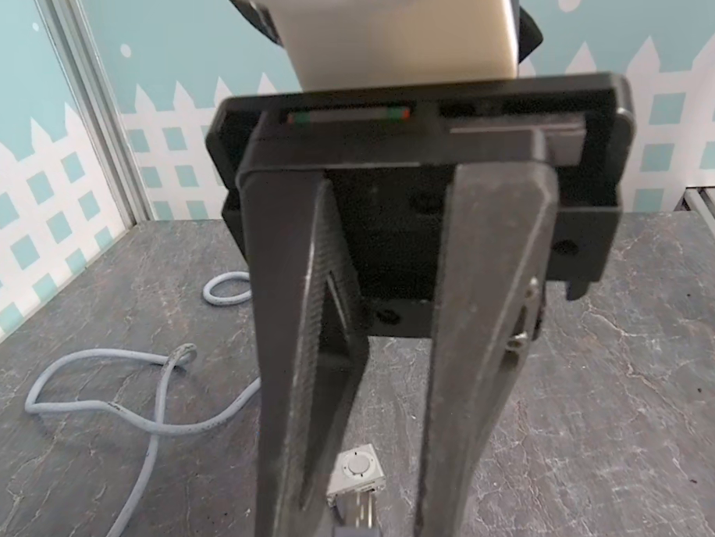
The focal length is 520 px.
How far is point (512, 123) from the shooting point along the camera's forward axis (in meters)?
0.12

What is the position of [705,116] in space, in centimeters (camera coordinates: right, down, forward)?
(36.7, -14.7, 57.9)

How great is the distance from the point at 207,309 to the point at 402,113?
452mm

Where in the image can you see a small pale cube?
(355, 474)

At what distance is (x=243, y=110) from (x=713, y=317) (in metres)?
0.44

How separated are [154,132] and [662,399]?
2.221ft

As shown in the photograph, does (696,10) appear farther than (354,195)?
Yes

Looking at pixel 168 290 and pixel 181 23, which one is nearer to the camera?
pixel 168 290

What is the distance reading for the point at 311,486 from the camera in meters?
0.11

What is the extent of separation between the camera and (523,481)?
0.32m

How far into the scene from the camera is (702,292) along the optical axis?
46.0 centimetres

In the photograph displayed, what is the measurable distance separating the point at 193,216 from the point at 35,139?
21.9cm

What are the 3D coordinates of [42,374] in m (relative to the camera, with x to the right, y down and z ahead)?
(-0.285, 0.091, 0.462)

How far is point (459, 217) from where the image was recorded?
0.11 metres

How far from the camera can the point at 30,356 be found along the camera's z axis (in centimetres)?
51.1

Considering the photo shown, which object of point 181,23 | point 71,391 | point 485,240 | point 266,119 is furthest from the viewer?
point 181,23

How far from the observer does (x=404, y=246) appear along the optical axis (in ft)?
0.44

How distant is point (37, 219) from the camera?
25.43 inches
